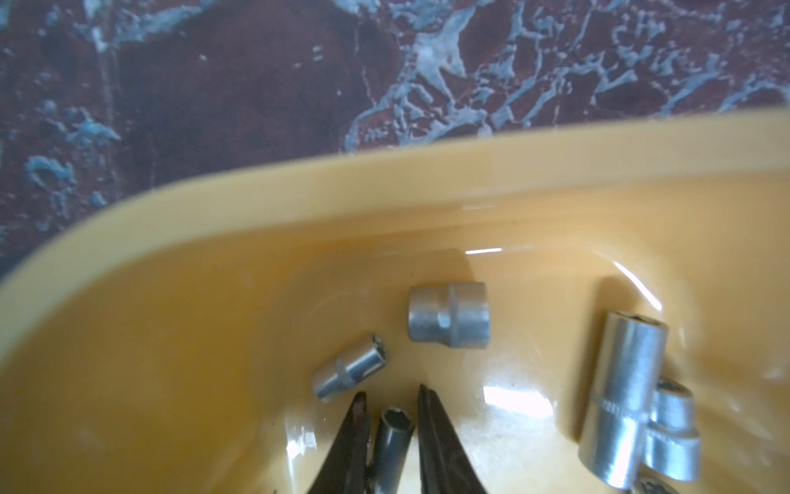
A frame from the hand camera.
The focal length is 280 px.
Edge to edge, the stubby socket located at (449, 315) spans 2.4 centimeters.
Along the camera's viewing axis, the slim grey socket located at (391, 444) is 8.6 centimeters out.
The stubby socket located at (449, 315) lies at a distance from the slim grey socket located at (391, 444) of about 4.3 centimeters.
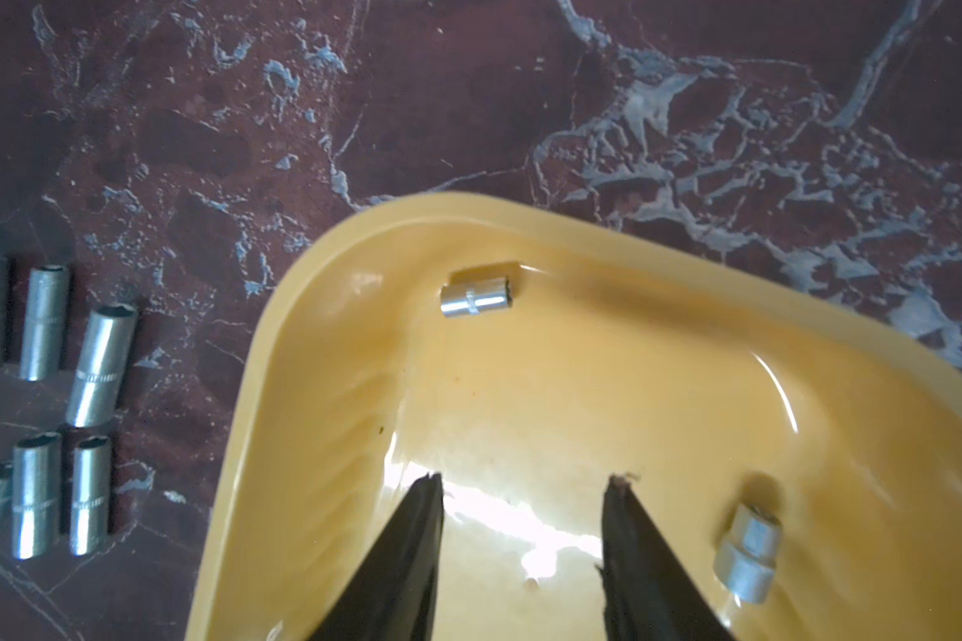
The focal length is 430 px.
Along the camera's viewing axis, the socket is 13.2 centimeters out.
